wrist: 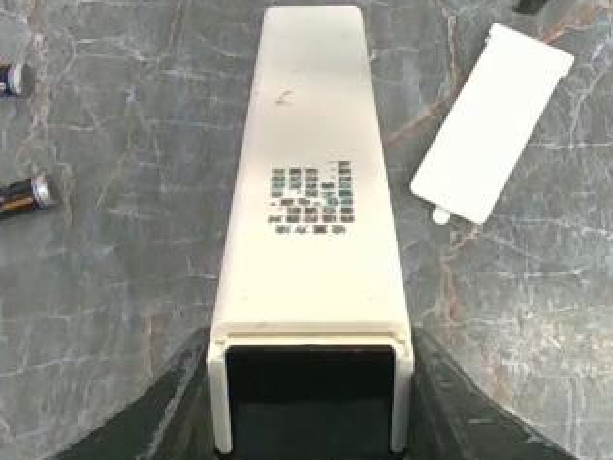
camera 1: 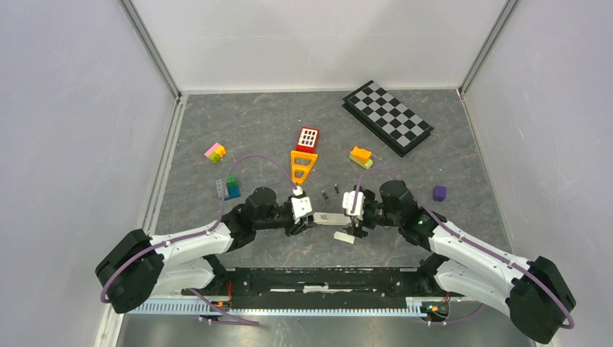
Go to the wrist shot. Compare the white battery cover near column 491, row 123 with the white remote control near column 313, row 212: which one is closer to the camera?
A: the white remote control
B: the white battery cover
A
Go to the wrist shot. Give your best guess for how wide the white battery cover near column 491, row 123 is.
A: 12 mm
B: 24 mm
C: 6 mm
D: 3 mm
B
